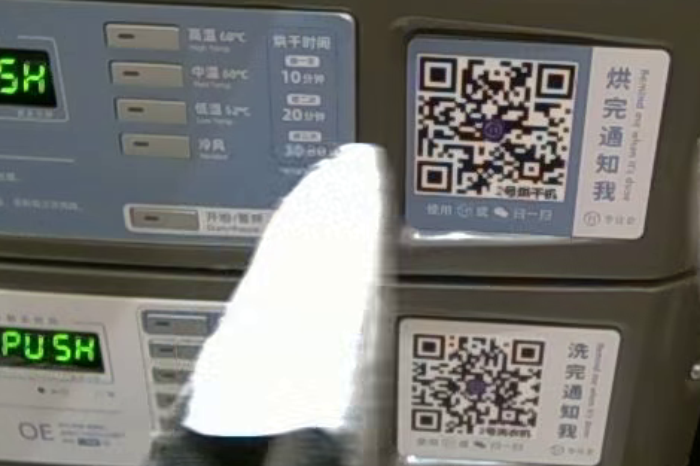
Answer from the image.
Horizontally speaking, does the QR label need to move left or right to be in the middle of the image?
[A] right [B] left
[B]
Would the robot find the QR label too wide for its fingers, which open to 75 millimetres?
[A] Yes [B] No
[A]
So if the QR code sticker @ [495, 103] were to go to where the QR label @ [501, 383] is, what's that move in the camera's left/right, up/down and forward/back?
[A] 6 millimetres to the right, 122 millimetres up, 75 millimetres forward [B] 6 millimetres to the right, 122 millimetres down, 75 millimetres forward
[B]
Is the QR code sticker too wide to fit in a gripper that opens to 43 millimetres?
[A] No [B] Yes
[B]
